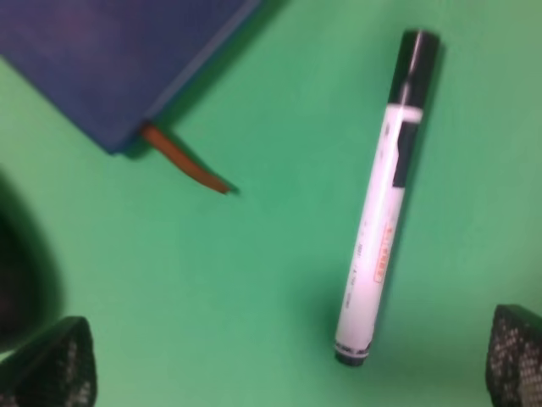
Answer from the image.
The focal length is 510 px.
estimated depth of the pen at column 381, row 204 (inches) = 8.7
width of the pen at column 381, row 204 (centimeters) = 1.5
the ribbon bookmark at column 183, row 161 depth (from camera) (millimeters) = 222
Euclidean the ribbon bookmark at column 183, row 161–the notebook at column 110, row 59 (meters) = 0.052
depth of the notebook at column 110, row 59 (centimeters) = 22.0
